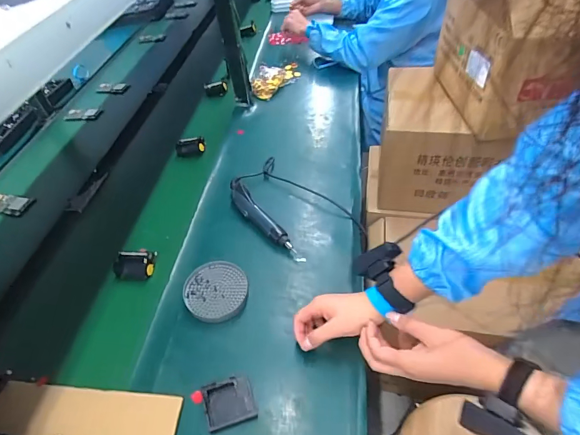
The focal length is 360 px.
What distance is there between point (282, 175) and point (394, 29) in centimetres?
59.4

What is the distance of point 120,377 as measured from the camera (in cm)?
56.2

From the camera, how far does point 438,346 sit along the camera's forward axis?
46.7 cm

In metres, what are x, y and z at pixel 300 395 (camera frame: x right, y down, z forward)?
(0.015, 0.263, 0.540)

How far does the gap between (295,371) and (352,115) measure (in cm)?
70.8

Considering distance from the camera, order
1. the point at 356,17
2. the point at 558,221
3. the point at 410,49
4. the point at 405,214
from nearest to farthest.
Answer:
the point at 558,221, the point at 405,214, the point at 410,49, the point at 356,17

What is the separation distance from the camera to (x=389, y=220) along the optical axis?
1055 mm

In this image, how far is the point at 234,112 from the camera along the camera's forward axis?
1.06m

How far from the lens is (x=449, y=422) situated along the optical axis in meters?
0.74

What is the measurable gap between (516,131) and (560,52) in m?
0.16

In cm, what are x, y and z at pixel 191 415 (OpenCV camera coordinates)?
(-14.4, 28.8, 51.9)

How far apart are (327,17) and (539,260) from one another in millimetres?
1341

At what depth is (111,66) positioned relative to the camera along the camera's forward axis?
149.8 centimetres

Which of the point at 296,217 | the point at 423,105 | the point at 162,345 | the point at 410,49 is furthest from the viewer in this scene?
the point at 410,49

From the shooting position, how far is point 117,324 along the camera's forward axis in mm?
629

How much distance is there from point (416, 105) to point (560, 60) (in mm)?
305

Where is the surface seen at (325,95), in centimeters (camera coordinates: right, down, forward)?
(10.6, -37.2, 111.9)

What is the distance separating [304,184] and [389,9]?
65.0cm

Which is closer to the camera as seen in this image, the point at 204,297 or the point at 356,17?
the point at 204,297

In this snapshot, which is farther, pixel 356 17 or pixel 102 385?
pixel 356 17

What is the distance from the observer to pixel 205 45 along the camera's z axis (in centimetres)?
129.8

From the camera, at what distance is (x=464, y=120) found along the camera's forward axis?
86.1cm
